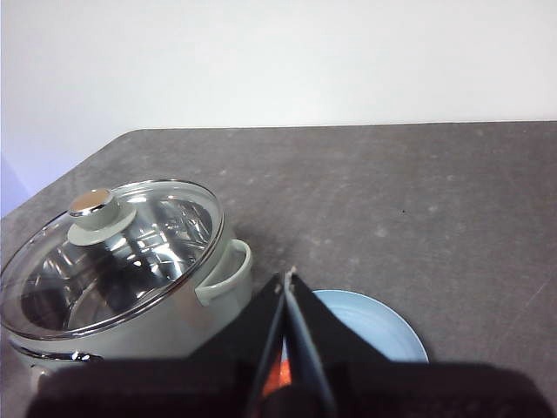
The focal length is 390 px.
(1) Say the depth of the closed steamer @ [113, 261]. Give it in cm.
Solution: approximately 48.0cm
(2) Depth of the plate @ [374, 326] from the viewer? Give it in cm.
Solution: approximately 42.1cm
(3) Give the 3D distance separating the closed steamer @ [113, 261] and the spot at [513, 201]. Give it in cm.
Solution: approximately 53.1cm
(4) The spot at [210, 43] — depth? Give it in cm.
Solution: approximately 84.8cm
(5) Looking at this photo, what's the depth of the spot at [248, 306]? Give it in cm.
Solution: approximately 10.3cm
(6) How do the spot at [138, 105] and the spot at [513, 201] compare, which is closer to the camera?
Solution: the spot at [513, 201]
